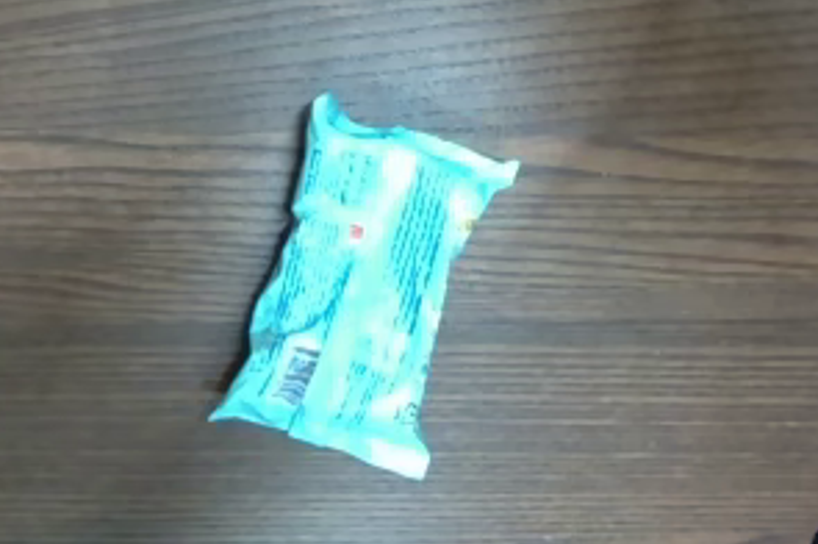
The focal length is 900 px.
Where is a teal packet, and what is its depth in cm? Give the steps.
Position in the image: (395, 195)
Edges: (318, 443), (418, 134)
Apparent size = sqrt((418 - 318)^2 + (443 - 134)^2) = 325 px
Real size ≈ 12.0 cm
Distance = focal length * real size / apparent size = 900 * 12.0 / 325 = 33.2 cm
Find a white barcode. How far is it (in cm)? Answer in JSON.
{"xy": [300, 364], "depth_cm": 32.9}
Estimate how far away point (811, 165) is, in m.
0.365
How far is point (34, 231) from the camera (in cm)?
34.6
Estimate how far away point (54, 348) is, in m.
0.349
